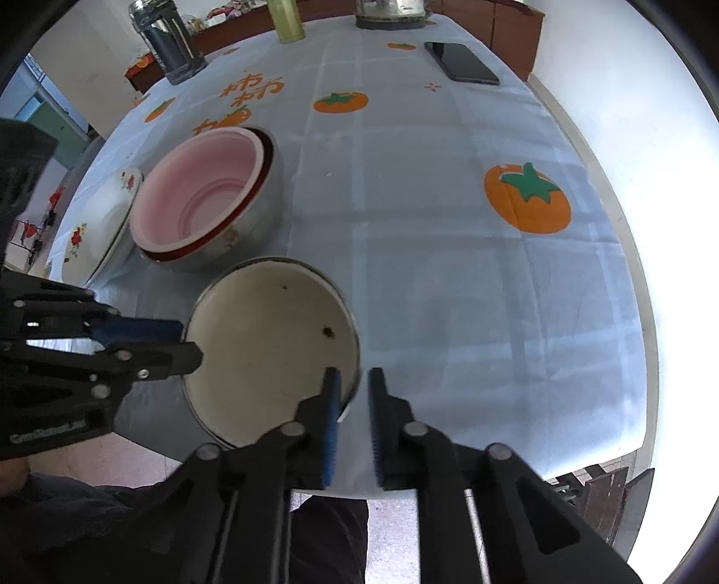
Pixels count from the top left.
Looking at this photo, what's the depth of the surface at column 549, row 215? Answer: 0.180m
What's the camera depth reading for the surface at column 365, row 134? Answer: 0.230m
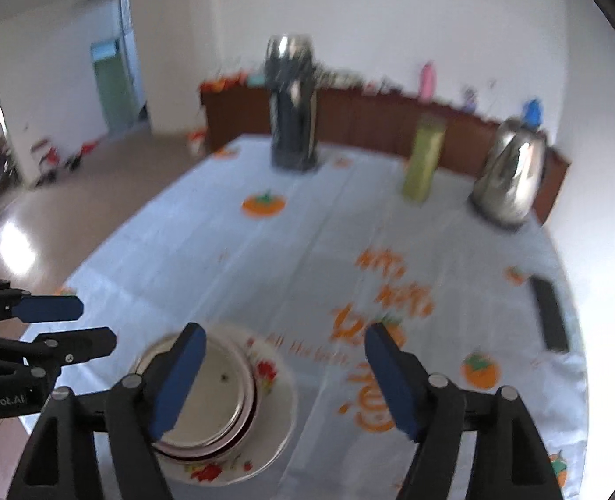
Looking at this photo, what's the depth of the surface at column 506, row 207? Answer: 0.478m
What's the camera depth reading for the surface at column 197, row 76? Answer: 2.610m
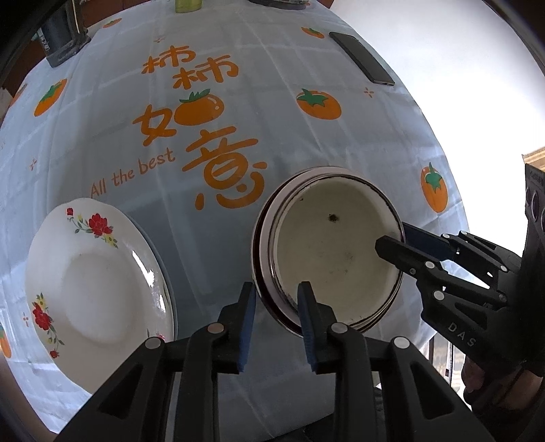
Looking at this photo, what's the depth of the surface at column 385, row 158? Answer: 0.240m
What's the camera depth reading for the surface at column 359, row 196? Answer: 0.158m
